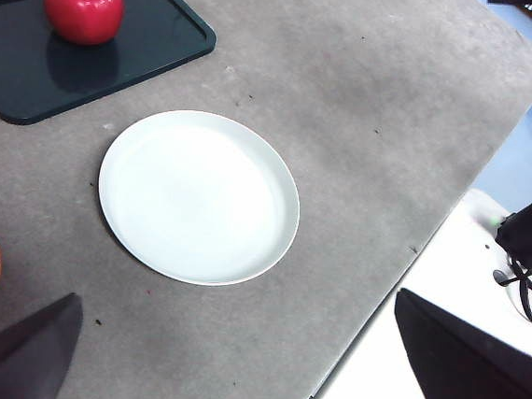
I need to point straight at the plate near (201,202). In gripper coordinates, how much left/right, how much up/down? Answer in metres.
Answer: left: 0.038 m, down: 0.071 m
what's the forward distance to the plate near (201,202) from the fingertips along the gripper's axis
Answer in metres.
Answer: approximately 0.269 m
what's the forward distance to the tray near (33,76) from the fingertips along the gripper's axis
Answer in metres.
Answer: approximately 0.325 m
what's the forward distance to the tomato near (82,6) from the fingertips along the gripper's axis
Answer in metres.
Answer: approximately 0.348 m
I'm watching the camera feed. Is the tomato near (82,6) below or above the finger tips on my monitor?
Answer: above
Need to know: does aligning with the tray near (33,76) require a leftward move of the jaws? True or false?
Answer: true
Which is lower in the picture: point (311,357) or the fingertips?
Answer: point (311,357)
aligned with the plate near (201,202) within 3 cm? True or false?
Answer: false
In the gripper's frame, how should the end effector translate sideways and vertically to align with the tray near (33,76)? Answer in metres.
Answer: left: 0.202 m, up: 0.039 m
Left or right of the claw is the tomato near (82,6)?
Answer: left
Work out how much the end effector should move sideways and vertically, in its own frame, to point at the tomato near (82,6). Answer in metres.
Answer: left: 0.154 m, up: 0.103 m
